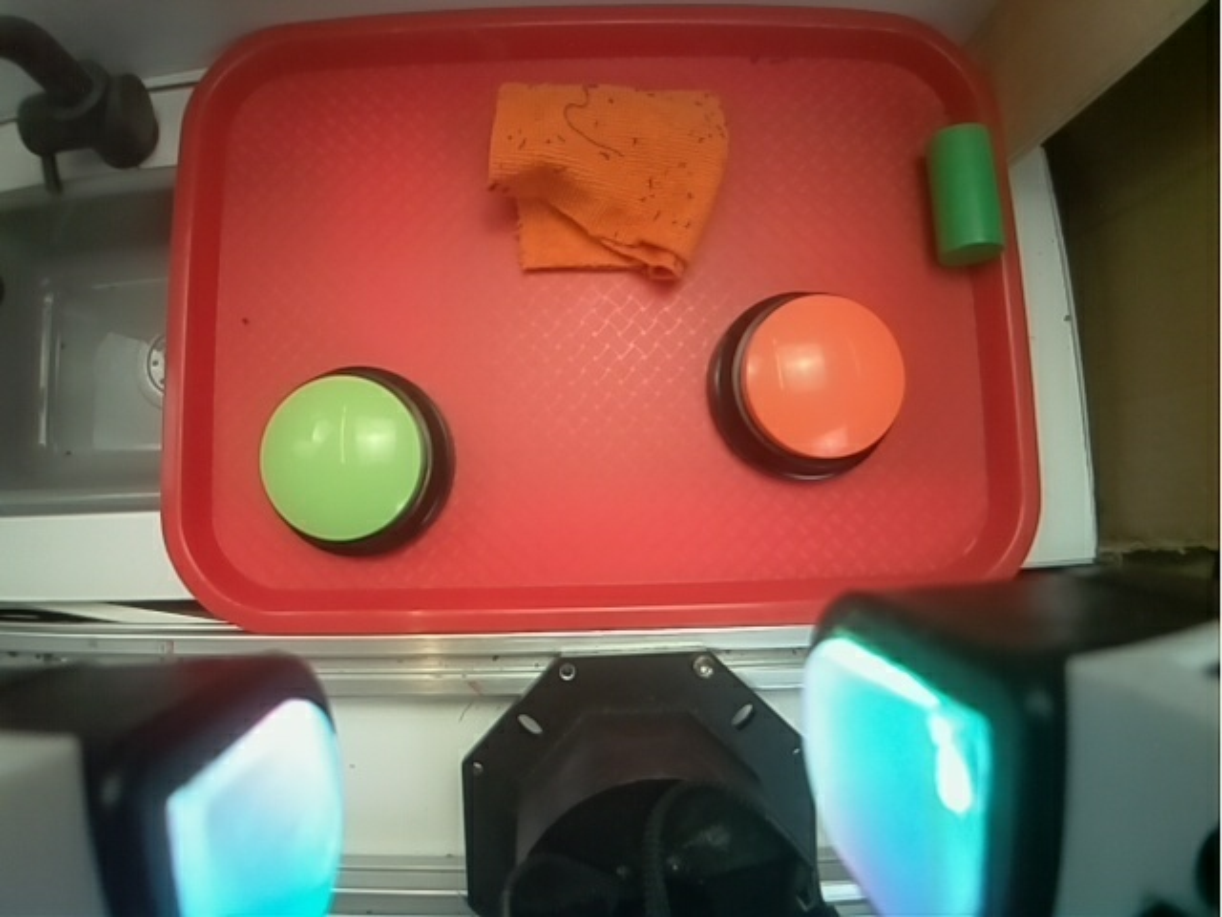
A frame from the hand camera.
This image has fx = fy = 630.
Depth to the crumpled orange terry-cloth rag, please.
A. 50.2 cm
B. 27.6 cm
B.

Give your best guess for how wide the crumpled orange terry-cloth rag is.
A. 10.0 cm
B. 17.8 cm
A.

